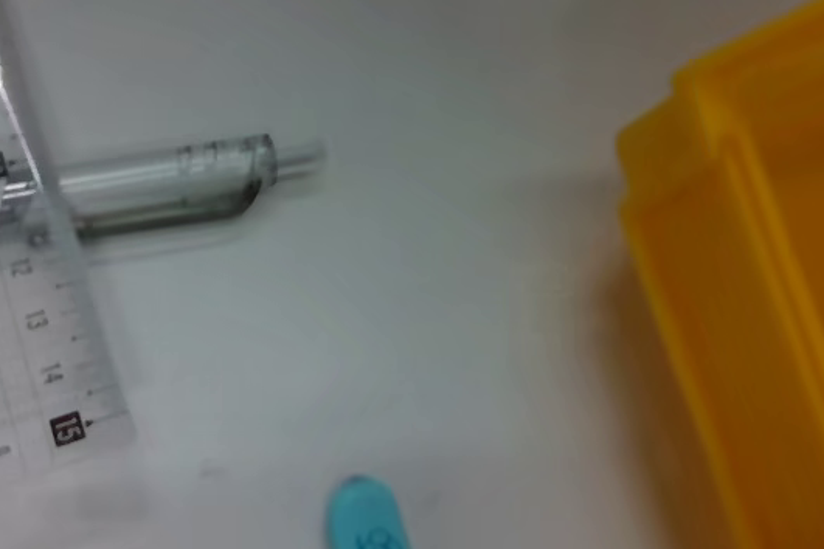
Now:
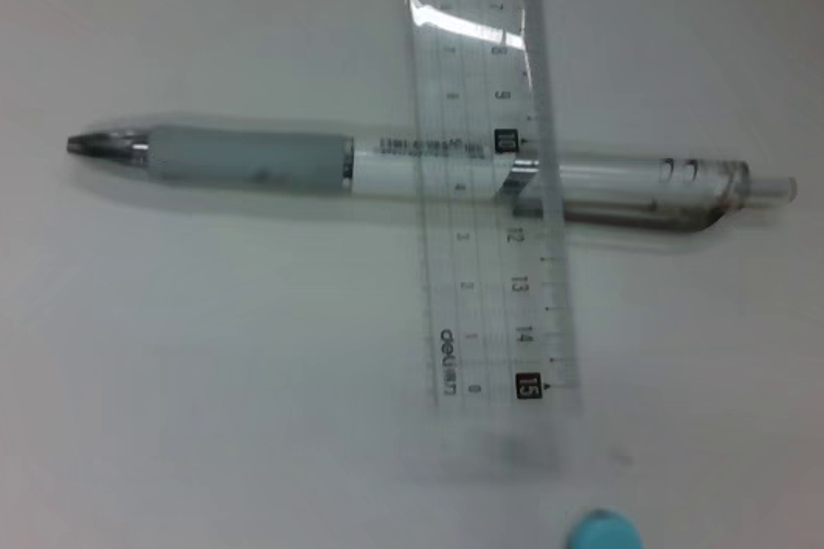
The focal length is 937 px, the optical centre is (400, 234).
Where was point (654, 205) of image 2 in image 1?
[184, 199]
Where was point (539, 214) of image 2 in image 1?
[46, 239]
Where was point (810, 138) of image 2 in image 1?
[336, 97]
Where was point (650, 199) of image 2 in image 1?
[178, 193]
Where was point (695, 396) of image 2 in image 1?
[278, 382]
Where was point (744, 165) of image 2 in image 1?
[266, 137]
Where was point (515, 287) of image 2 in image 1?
[32, 325]
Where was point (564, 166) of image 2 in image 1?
[65, 180]
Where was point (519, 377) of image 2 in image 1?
[54, 423]
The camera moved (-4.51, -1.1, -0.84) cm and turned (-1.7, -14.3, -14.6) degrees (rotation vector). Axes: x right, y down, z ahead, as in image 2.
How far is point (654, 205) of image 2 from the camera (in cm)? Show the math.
Match in image 1: (184, 199)
Lens distortion: small
With the camera's turn undone = (184, 199) rotated by (1.7, 14.3, 14.6) degrees = (438, 150)
Parallax in x = 438 - 654 = -216 px
Pixels from centre = 438 - 400 = 38 px
Depth = (focal length × move right - pixels from centre × move ahead) / parallax = (937 × (-4.51) - 38 × (-0.84)) / (-216) = (-4225.87 - (-31.92)) / (-216) = -4193.95 / (-216) = 19.4 cm
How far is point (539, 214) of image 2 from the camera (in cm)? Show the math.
Match in image 1: (46, 239)
Lens distortion: small
With the camera's turn undone = (46, 239) rotated by (1.7, 14.3, 14.6) degrees = (305, 156)
Parallax in x = 305 - 539 = -234 px
Pixels from centre = 305 - 400 = -95 px
Depth = (focal length × move right - pixels from centre × move ahead) / parallax = (937 × (-4.51) - (-95) × (-0.84)) / (-234) = (-4225.87 - 79.8) / (-234) = -4305.67 / (-234) = 18.4 cm
